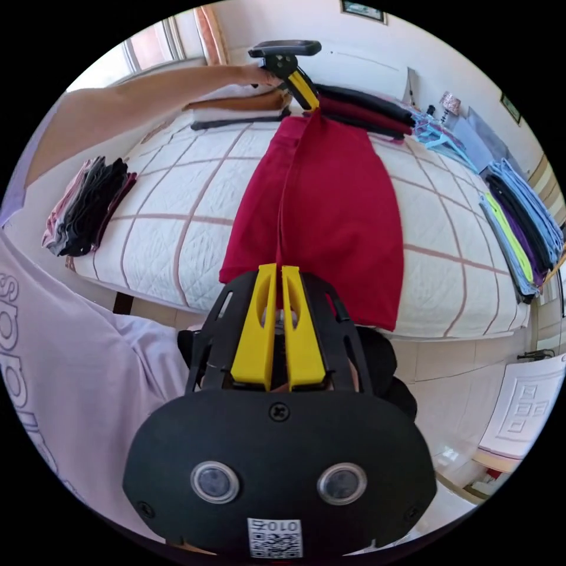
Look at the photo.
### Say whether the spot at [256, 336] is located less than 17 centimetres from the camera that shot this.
Yes.

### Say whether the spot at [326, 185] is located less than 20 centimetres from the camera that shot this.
No.

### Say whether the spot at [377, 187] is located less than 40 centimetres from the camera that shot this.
Yes.

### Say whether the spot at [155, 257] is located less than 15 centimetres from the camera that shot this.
No.

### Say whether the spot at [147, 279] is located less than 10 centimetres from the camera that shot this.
No.

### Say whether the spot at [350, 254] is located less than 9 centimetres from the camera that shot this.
No.

